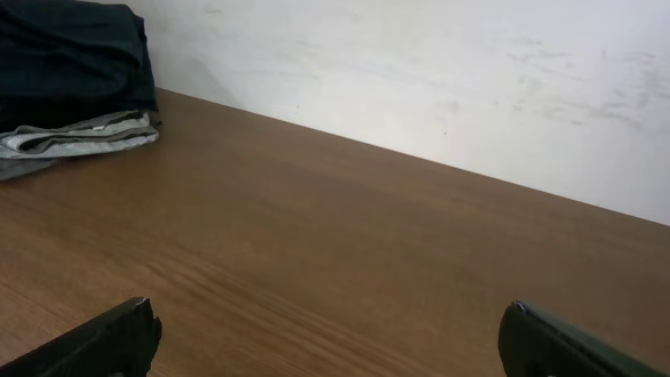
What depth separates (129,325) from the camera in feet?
0.270

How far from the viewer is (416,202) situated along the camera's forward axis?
50.2cm

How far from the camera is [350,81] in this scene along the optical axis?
0.620 meters

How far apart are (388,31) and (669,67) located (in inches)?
14.16

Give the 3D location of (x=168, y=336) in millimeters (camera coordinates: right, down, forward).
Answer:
(-127, 113, 281)

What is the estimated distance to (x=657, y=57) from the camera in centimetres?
45.9

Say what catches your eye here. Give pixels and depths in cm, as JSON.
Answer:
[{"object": "grey garment", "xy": [69, 143], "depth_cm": 47.1}, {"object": "white wall", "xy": [424, 56], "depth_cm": 56.0}, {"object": "navy garment", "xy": [58, 51], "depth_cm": 44.2}]

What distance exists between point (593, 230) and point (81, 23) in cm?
75.4

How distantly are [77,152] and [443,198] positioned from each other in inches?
19.44

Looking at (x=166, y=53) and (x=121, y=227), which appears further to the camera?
(x=166, y=53)

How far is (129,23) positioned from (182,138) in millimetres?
195

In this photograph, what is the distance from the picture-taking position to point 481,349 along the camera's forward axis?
0.307 metres

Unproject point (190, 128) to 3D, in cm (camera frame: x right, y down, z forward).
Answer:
(-24.6, -10.2, 62.4)

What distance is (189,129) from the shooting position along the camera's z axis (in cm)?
61.9

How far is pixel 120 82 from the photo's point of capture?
48.4 cm

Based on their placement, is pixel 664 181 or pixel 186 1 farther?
pixel 186 1

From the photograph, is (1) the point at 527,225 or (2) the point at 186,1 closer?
(1) the point at 527,225

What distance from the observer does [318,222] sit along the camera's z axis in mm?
435
